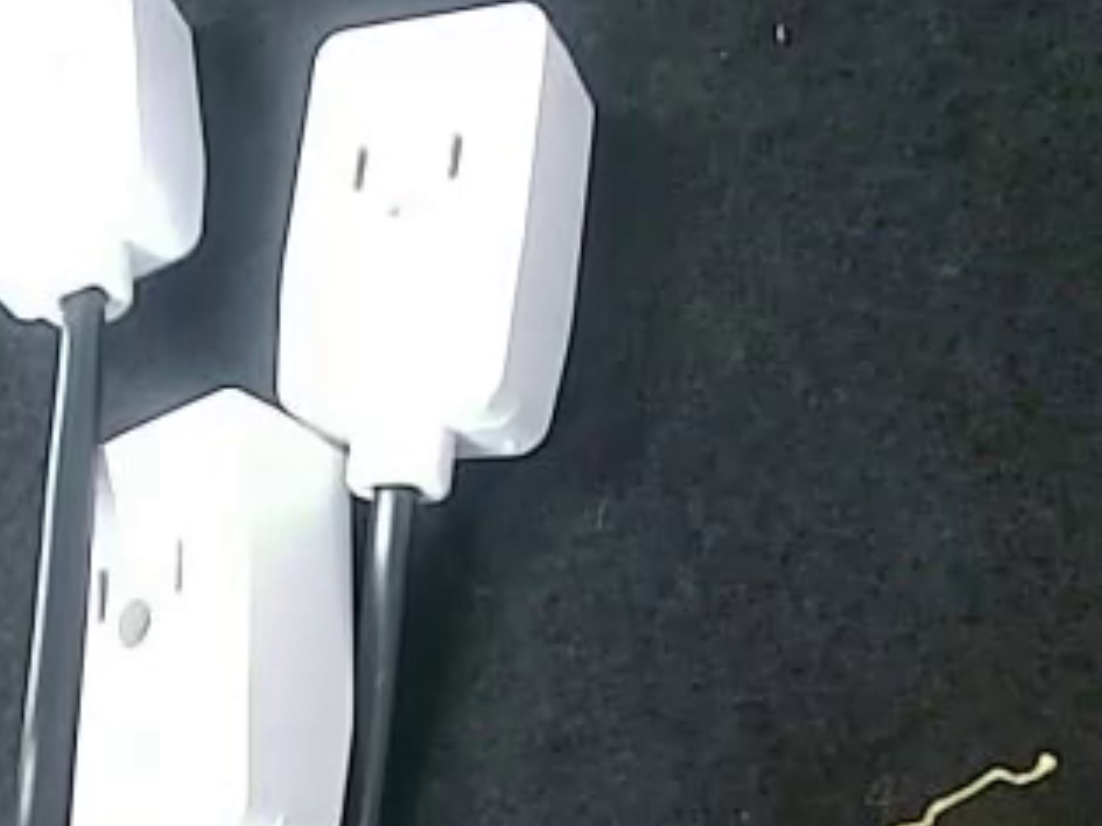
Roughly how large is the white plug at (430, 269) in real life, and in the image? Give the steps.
True size ≈ 5.4 cm
Opposite edges: (406, 486), (459, 13)
Size in pixels = √((459 - 406)² + (486 - 13)²) = 476 px
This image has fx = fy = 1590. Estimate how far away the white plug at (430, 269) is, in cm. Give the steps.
Depth = focal length · true size / size in pixels = 1590 · 5.4 / 476 = 18.0 cm
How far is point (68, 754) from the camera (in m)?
0.15
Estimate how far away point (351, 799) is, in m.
0.17
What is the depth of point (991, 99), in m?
0.18
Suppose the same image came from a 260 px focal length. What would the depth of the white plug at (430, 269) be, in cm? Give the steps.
Depth = focal length · true size / size in pixels = 260 · 5.4 / 476 = 2.9 cm
